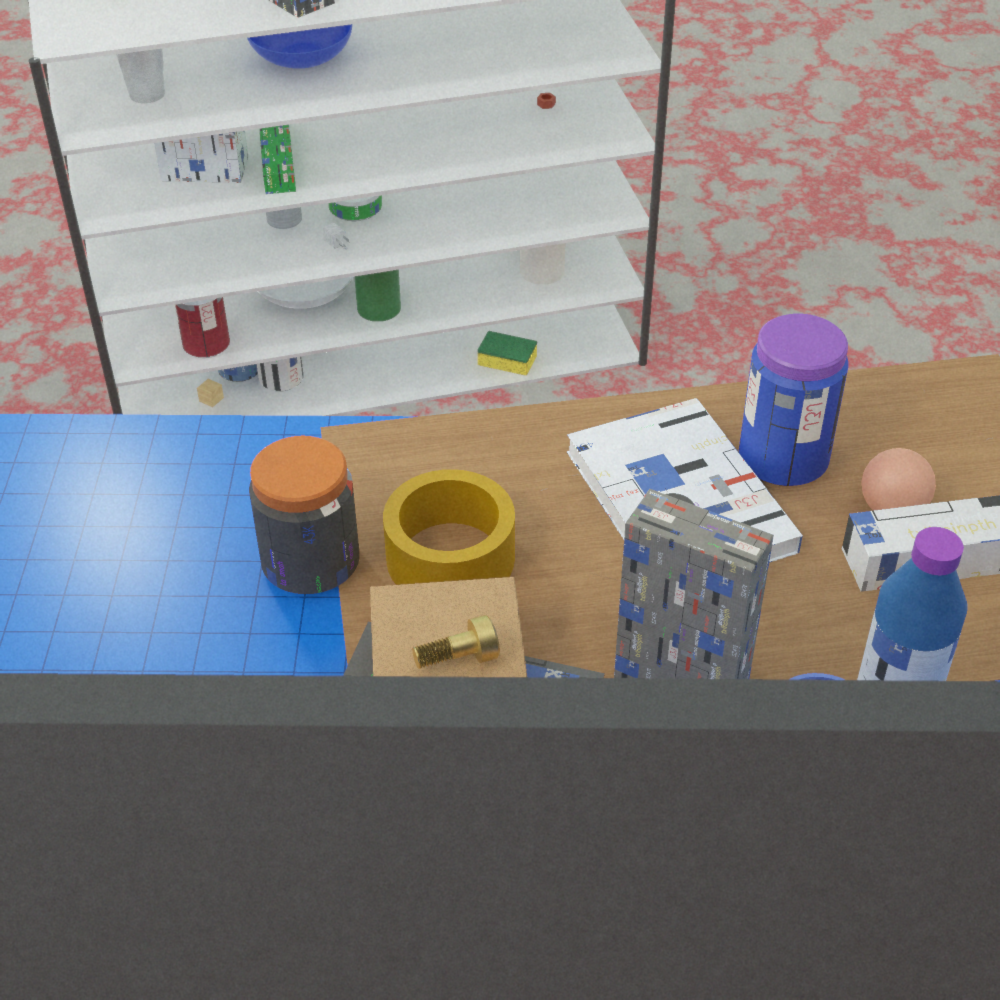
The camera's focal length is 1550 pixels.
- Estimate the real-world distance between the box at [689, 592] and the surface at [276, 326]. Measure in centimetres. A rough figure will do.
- Around 159cm
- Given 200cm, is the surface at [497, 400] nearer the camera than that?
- No
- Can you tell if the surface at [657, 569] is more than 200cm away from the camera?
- No
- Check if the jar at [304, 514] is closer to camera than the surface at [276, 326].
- Yes
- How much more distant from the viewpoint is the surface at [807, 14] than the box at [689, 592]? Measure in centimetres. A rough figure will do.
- Around 251cm
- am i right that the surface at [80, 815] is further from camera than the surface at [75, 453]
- No
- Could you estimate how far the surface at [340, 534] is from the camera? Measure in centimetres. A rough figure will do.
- Around 114cm
